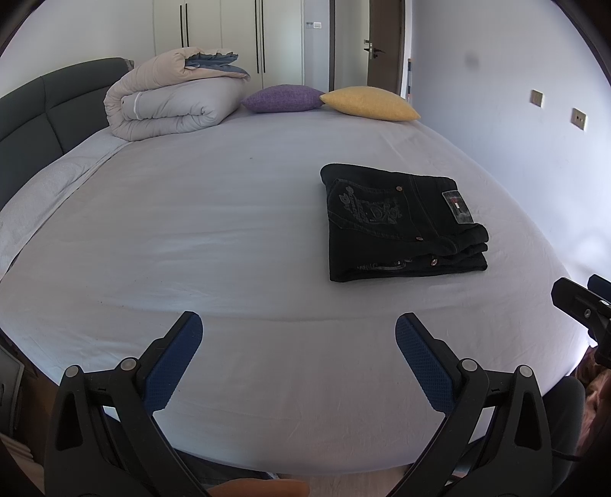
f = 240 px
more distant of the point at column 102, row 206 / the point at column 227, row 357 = the point at column 102, row 206
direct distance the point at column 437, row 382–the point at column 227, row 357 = 23.0 cm
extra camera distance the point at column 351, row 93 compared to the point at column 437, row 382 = 87.4 cm
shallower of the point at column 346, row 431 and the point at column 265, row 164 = the point at column 346, row 431
